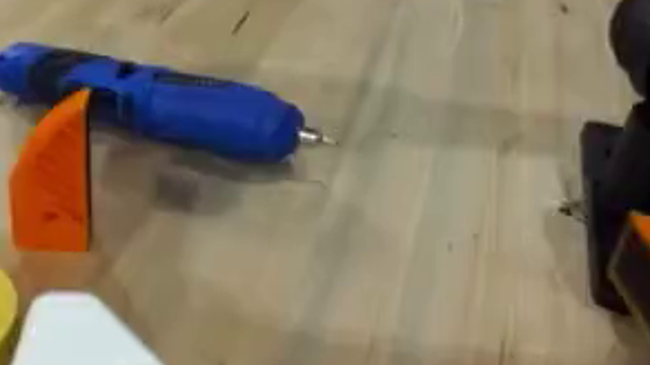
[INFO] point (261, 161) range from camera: 19.5 in
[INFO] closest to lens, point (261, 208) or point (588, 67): point (261, 208)
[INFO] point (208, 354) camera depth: 14.6 in
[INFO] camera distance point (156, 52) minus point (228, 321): 8.8 in
